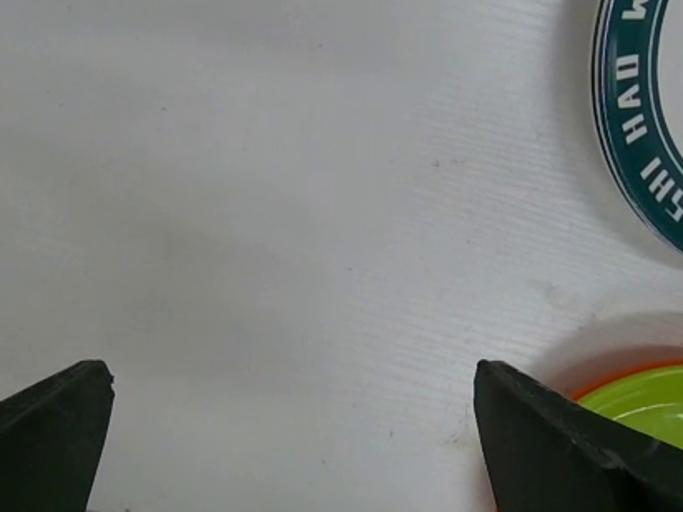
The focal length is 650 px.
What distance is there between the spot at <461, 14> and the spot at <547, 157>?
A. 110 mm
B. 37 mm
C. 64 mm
C
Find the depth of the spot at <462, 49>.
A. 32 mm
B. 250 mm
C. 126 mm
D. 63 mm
B
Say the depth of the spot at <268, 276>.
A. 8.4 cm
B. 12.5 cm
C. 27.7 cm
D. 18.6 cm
C
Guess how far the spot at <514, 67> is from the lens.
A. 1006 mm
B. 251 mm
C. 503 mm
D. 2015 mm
B
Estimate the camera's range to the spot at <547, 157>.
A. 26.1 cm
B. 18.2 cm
A
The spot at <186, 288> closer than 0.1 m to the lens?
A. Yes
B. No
B
